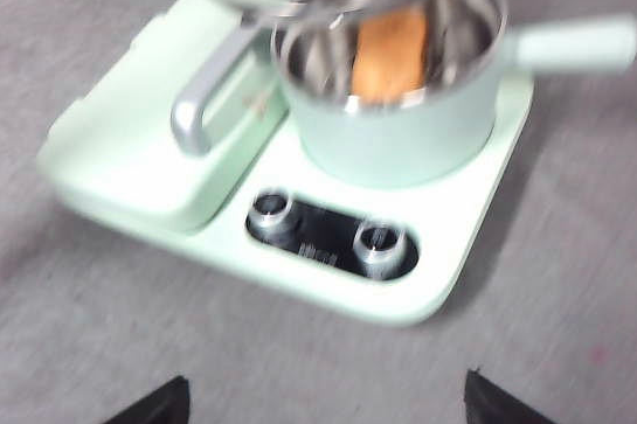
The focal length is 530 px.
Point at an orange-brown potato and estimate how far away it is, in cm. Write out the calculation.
Location: (390, 51)
Edges: (357, 51), (424, 56)
Size in the image = √((424 − 357)² + (56 − 51)²) = 67 px
Real size ≈ 4.5 cm
Distance = focal length × real size / size in the image = 530 × 4.5 / 67 = 35.6 cm
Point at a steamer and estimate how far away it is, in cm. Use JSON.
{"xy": [393, 139], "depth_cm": 34.0}
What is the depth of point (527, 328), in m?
0.37
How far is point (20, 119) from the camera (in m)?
0.61
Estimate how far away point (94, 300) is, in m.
0.45
